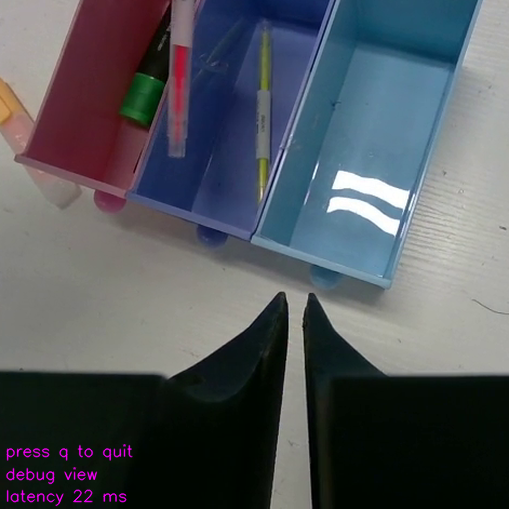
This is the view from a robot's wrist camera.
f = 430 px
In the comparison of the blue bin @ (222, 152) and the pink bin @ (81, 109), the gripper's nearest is the blue bin.
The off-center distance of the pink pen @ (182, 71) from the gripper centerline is 59 mm to the left.
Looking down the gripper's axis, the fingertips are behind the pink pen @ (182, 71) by 117 mm.
